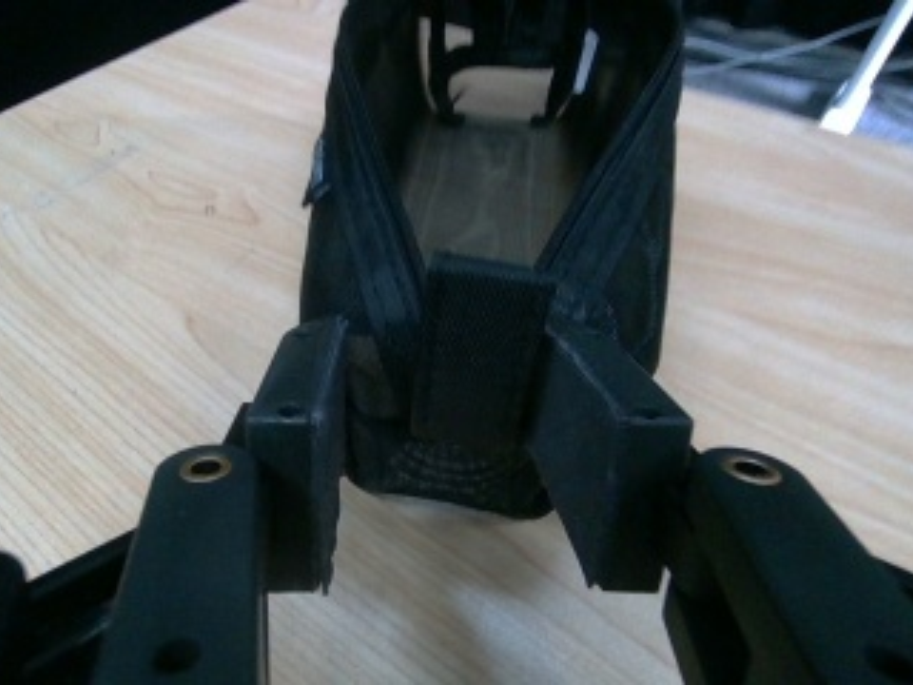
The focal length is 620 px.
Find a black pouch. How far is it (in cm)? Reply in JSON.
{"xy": [492, 226], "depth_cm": 22.8}
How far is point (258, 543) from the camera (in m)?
0.060
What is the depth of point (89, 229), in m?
0.235
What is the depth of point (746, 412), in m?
0.174
